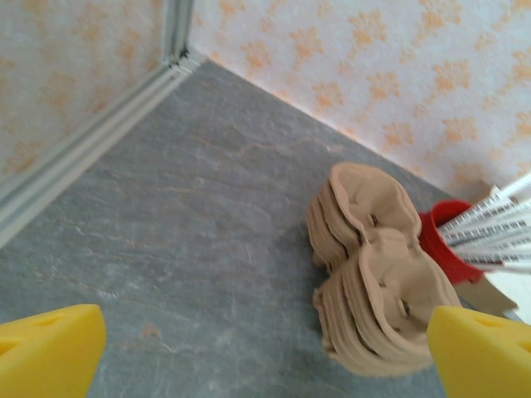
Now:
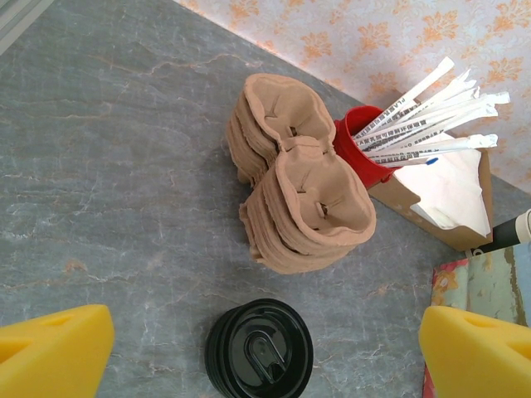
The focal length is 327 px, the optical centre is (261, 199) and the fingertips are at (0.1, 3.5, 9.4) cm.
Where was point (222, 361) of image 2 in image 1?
out of view
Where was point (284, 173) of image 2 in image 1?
[368, 267]
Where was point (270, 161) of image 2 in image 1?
[350, 250]
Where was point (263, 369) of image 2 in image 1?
out of view
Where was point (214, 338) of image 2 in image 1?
out of view
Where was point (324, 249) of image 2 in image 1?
[408, 356]
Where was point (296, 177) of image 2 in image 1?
[378, 269]
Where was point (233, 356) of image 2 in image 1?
out of view
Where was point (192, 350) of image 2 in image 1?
out of view
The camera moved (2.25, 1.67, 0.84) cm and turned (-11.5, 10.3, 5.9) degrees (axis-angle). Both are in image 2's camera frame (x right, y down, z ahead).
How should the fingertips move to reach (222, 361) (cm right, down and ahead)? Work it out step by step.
In image 1: out of view, so can't triangulate
Estimated depth ~ 27.0 cm
Right of the camera = (x - centre x) * depth / focal length = (222 - 261) * 27.0 / 327 = -3.2 cm
Down from the camera = (y - centre y) * depth / focal length = (361 - 199) * 27.0 / 327 = 13.4 cm
Offset = (right, down, depth) - fingertips = (-3.2, 13.4, 27.0) - (0.1, 3.5, 9.4) = (-3.3, 9.9, 17.6) cm
Between the fingers? no
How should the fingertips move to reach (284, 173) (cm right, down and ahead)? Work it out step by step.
In image 1: (368, 267)
Lens distortion: small
Without the rotation = (368, 267) rotated by (11.5, -10.3, -5.9) degrees = (307, 191)
Parallax in x = 307 - 284 = 23 px
Pixels from centre = 307 - 261 = 46 px
Depth = (focal length * move right - pixels from centre * move ahead) / parallax = (327 * 2.25 - 46 * 0.84) / 23 = (735.75 - 38.64) / 23 = 697.11 / 23 = 30.3 cm
Right of the camera = (x - centre x) * depth / focal length = (284 - 261) * 30.3 / 327 = 2.1 cm
Down from the camera = (y - centre y) * depth / focal length = (173 - 199) * 30.3 / 327 = -2.4 cm
Offset = (right, down, depth) - fingertips = (2.1, -2.4, 30.3) - (0.1, 3.5, 9.4) = (2.0, -5.9, 20.9) cm
Between the fingers? no
